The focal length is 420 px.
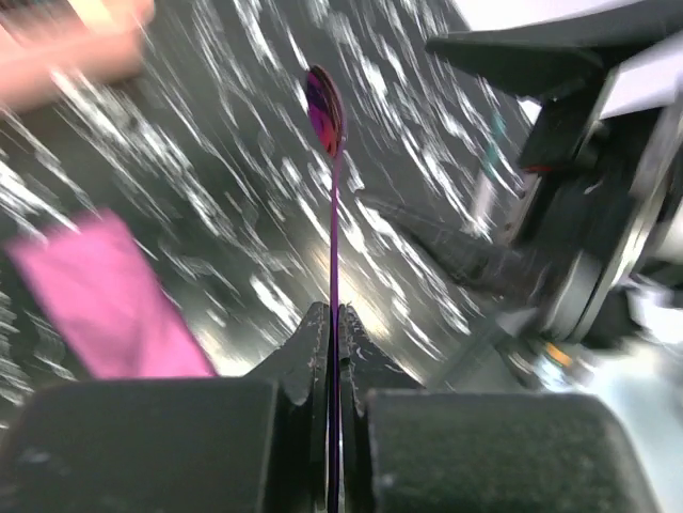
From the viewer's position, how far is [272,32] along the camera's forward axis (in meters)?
0.525

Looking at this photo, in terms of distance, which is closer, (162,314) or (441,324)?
(162,314)

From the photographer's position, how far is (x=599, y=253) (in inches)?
5.90

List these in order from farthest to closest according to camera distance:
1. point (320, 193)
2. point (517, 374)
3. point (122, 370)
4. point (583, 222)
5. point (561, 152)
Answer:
1. point (517, 374)
2. point (320, 193)
3. point (122, 370)
4. point (561, 152)
5. point (583, 222)

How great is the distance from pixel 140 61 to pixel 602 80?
0.438m

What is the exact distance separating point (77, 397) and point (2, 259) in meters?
0.413

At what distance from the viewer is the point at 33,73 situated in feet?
1.203

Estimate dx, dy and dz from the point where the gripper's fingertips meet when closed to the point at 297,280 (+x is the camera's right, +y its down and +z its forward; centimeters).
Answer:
(-4.9, 0.3, 31.4)

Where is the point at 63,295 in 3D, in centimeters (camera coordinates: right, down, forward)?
(-23.4, 2.9, 34.4)

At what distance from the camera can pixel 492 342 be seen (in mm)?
570

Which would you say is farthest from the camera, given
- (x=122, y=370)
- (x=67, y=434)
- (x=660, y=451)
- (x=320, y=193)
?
(x=660, y=451)

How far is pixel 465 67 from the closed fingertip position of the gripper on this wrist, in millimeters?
165

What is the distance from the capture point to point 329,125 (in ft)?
0.630

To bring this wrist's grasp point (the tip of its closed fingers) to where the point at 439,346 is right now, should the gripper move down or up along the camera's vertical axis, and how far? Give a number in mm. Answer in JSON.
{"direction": "down", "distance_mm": 90}

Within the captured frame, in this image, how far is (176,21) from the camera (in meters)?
0.470

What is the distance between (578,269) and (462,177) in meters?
0.492

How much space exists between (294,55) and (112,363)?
1.369 ft

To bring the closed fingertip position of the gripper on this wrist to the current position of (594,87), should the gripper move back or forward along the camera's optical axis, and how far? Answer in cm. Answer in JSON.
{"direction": "forward", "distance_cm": 4.9}

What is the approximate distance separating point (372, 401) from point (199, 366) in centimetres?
37.8

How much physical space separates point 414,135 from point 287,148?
0.199 m

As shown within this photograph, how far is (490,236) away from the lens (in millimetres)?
615

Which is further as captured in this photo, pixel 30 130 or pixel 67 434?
pixel 30 130

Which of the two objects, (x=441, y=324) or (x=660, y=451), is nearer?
(x=441, y=324)

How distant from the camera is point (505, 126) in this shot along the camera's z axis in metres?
0.689

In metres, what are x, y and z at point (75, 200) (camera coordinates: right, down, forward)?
(-0.249, -0.056, 0.382)

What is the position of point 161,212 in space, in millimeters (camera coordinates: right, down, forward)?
(-182, -48, 415)

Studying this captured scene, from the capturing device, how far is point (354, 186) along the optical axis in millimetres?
527
